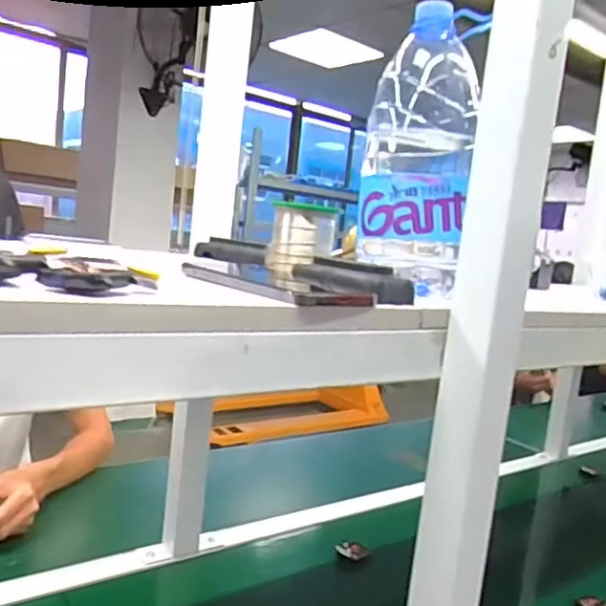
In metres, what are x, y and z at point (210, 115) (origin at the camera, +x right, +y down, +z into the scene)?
(-0.117, -0.239, 0.766)

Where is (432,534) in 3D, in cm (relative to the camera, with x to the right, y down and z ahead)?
(10.1, 18.0, 47.1)

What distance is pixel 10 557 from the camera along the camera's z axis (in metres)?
0.775

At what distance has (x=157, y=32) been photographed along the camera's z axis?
2.249 metres

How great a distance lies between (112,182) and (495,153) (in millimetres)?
2337

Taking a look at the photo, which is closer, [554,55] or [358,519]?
[554,55]

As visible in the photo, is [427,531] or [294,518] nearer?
[427,531]

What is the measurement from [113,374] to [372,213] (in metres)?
0.292

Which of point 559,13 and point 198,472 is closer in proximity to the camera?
point 559,13

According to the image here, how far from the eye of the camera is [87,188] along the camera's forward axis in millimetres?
2645

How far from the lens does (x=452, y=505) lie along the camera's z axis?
457 mm

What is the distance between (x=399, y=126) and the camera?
1.657 feet

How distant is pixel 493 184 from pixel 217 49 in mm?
459

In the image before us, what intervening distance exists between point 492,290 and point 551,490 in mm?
1067

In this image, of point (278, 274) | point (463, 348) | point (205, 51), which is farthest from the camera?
point (205, 51)

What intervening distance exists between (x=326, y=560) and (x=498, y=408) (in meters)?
0.511

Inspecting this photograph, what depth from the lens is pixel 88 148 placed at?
8.597 ft

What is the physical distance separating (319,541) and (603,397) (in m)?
1.629

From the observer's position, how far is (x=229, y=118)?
2.503 feet

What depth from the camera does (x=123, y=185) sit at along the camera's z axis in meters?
2.505

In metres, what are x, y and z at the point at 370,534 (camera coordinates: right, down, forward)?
(0.098, 0.338, 0.882)

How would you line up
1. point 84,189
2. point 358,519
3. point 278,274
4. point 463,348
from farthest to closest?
point 84,189, point 358,519, point 278,274, point 463,348

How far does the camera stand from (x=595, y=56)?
4.181ft
